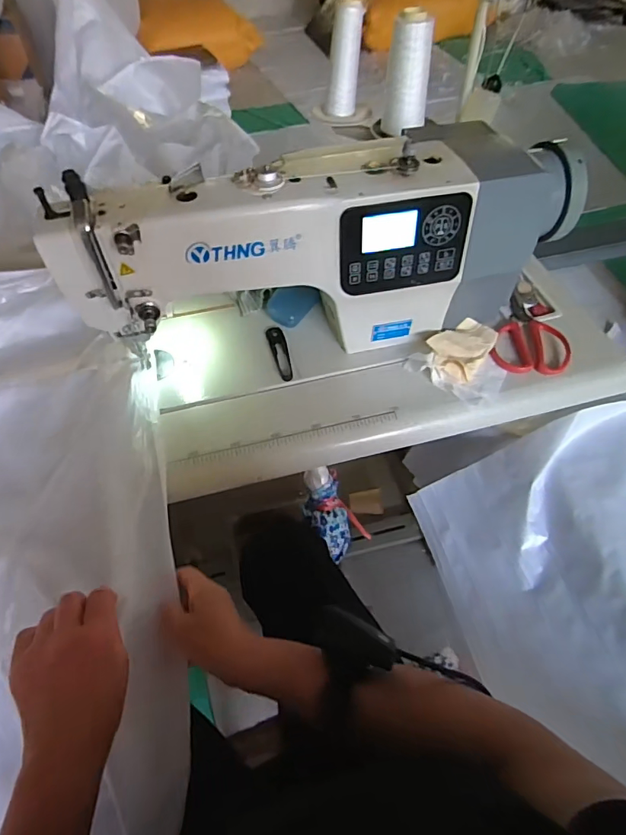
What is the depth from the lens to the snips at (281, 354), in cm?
65.9
